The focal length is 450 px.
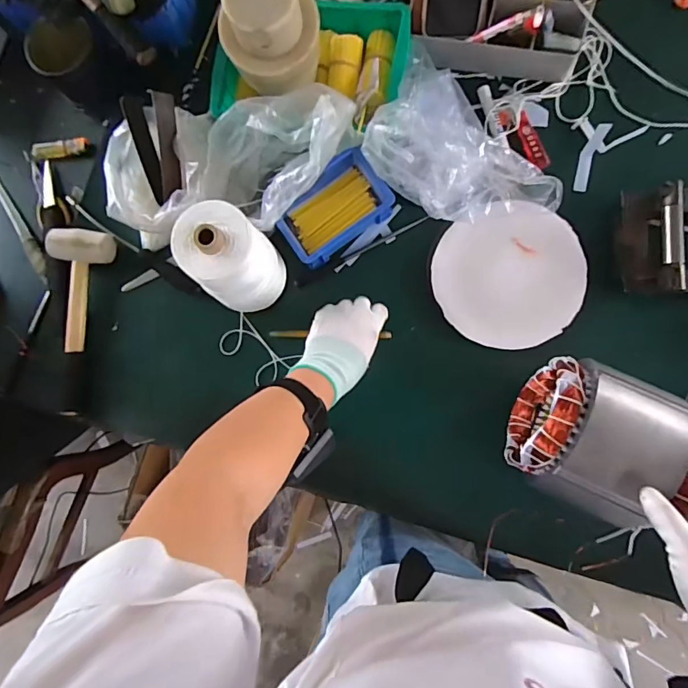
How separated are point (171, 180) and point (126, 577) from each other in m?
0.54

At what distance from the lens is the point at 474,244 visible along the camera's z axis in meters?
0.63

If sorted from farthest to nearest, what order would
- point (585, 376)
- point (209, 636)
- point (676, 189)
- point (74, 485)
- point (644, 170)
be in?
point (74, 485)
point (644, 170)
point (676, 189)
point (585, 376)
point (209, 636)

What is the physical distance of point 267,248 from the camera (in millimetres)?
570

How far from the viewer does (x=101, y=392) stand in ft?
2.23

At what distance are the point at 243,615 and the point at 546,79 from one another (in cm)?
72.7

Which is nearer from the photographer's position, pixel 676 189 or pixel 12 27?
pixel 676 189

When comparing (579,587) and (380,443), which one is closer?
(380,443)

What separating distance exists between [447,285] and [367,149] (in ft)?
0.69

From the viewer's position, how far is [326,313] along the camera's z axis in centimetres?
56.7

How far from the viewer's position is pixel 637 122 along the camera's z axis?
0.62 meters

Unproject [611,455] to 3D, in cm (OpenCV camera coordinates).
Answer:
(27.7, 11.6, 46.3)

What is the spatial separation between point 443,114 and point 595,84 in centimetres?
23.4

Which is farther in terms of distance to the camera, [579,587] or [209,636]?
[579,587]

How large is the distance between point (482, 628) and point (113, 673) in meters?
0.27

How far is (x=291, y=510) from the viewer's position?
3.029ft

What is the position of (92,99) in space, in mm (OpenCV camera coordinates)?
(-378, -367, 698)

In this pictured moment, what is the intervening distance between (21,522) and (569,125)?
4.230ft

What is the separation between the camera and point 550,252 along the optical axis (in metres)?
0.61

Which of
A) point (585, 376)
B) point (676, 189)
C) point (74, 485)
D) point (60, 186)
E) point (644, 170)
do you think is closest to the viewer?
point (585, 376)

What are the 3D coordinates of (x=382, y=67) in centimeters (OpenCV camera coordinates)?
(5.1, -35.8, 59.8)

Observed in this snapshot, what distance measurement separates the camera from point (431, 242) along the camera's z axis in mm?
622

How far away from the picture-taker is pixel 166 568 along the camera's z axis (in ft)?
0.73
